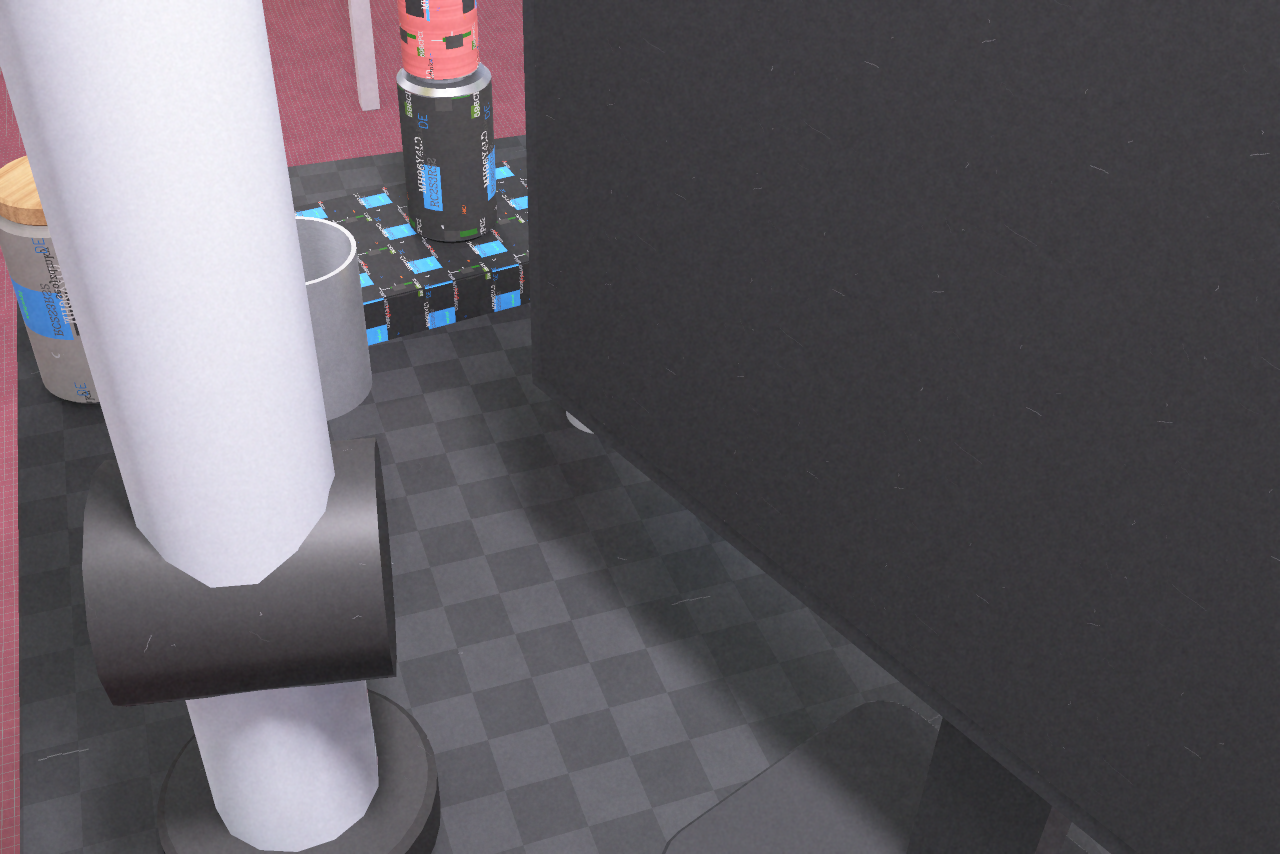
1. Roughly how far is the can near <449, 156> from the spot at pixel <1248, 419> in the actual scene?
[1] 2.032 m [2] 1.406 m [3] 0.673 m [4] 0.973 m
[3]
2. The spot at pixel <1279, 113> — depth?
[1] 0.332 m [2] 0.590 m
[1]
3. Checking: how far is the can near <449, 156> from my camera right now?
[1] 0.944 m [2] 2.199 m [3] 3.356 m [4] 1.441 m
[1]
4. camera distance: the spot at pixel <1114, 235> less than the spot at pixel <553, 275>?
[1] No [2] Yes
[2]
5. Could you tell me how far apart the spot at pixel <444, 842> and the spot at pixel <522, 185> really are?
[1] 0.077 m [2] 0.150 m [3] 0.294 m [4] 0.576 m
[4]
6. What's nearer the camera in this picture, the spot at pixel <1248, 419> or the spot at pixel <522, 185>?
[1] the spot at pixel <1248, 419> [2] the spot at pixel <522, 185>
[1]
